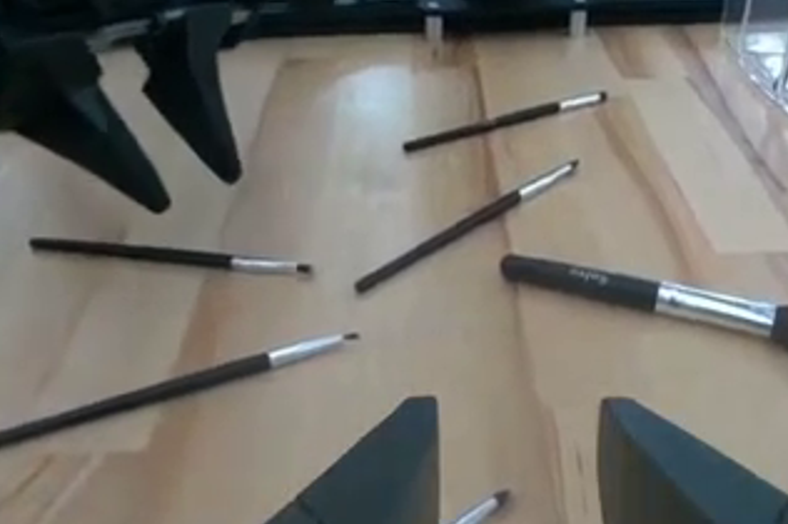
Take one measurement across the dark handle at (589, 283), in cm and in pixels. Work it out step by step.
Actual span ≈ 6.9 cm
Opposite edges: (501, 264), (657, 298)
Span in the image = √((657 − 501)² + (298 − 264)²) = 160 px
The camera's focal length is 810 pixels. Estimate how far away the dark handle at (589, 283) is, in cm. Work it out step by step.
Depth = focal length × actual span ÷ span in the image = 810 × 6.9 ÷ 160 = 34.9 cm
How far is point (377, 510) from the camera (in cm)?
7.2
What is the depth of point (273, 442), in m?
0.286
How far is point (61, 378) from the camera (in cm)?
31.4
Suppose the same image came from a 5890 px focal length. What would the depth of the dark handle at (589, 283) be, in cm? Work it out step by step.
Depth = focal length × actual span ÷ span in the image = 5890 × 6.9 ÷ 160 = 254.0 cm
